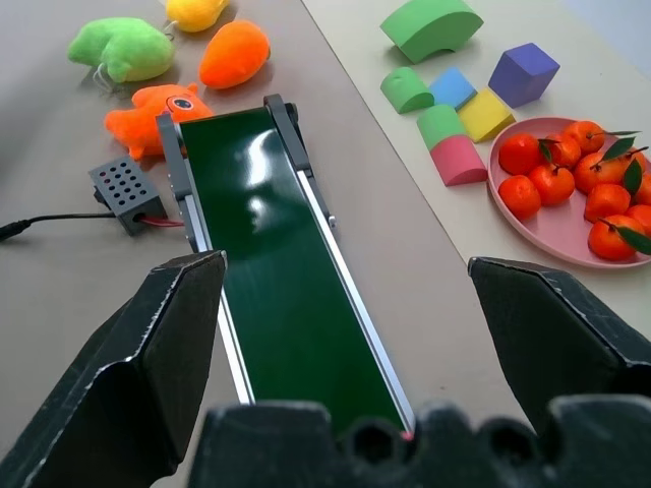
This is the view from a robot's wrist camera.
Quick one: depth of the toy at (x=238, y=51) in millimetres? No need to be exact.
433
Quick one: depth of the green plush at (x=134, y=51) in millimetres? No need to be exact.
414
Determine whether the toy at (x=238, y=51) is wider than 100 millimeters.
no
